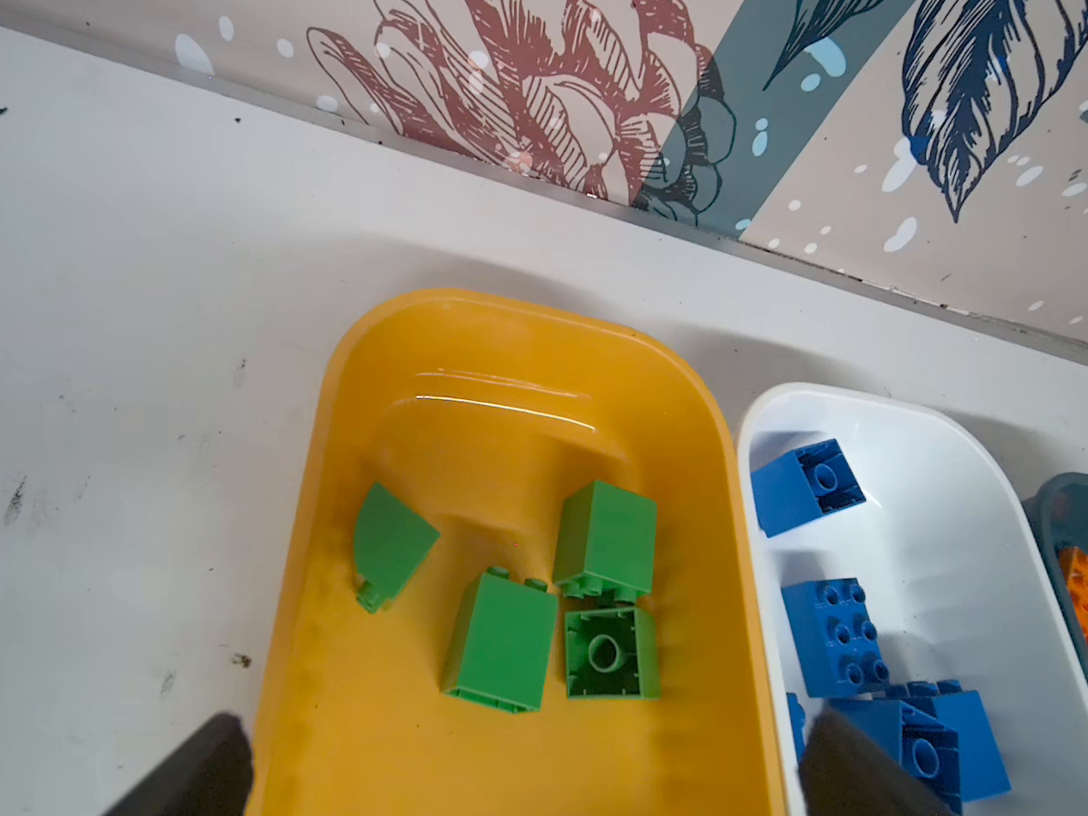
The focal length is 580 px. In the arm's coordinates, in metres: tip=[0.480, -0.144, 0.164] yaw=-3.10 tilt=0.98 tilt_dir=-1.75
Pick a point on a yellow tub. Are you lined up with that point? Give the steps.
Yellow tub: pixel (436, 815)
Spot straight below the gripper: (393, 737)
Gap right in the image ≈ 0.017 m
Gap up in the image ≈ -0.024 m
Image right, in the arm's axes = (cos(yaw), sin(yaw)) = (cos(-3.10), sin(-3.10)) = (-0.999, -0.042)
Image up, in the arm's axes = (-sin(yaw), cos(yaw)) = (0.042, -0.999)
Move = gap right × image right + gap up × image up = 0.017 × (-0.999, -0.042) + (-0.024) × (0.042, -0.999) = (-0.018, 0.023) m
New position = tip + move = (0.480, -0.144) + (-0.018, 0.023) = (0.462, -0.121) m
Length of the move = √((-0.018)² + 0.023²) = 0.029 m
Lined up (within 0.02 m)? 0.029 ≥ 0.02, so no
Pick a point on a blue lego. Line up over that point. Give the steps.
Blue lego: pixel (808, 482)
Spot straight below the gripper: (393, 737)
Gap right in the image ≈ 0.183 m
Gap up in the image ≈ 0.100 m
Image right, in the arm's axes = (cos(yaw), sin(yaw)) = (cos(-3.10), sin(-3.10)) = (-0.999, -0.042)
Image up, in the arm's axes = (-sin(yaw), cos(yaw)) = (0.042, -0.999)
Move = gap right × image right + gap up × image up = 0.183 × (-0.999, -0.042) + 0.100 × (0.042, -0.999) = (-0.179, -0.108) m
New position = tip + move = (0.480, -0.144) + (-0.179, -0.108) = (0.301, -0.252) m
Length of the move = √((-0.179)² + (-0.108)²) = 0.209 m
Lined up to begin with (within 0.02 m)? 0.209 ≥ 0.02, so no
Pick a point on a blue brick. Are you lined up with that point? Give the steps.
Blue brick: pixel (945, 701)
Spot straight below the gripper: (393, 737)
Gap right in the image ≈ 0.241 m
Gap up in the image ≈ 0.011 m
Image right, in the arm's axes = (cos(yaw), sin(yaw)) = (cos(-3.10), sin(-3.10)) = (-0.999, -0.042)
Image up, in the arm's axes = (-sin(yaw), cos(yaw)) = (0.042, -0.999)
Move = gap right × image right + gap up × image up = 0.241 × (-0.999, -0.042) + 0.011 × (0.042, -0.999) = (-0.240, -0.021) m
New position = tip + move = (0.480, -0.144) + (-0.240, -0.021) = (0.240, -0.165) m
Length of the move = √((-0.240)² + (-0.021)²) = 0.241 m
Lined up (within 0.02 m)? 0.241 ≥ 0.02, so no
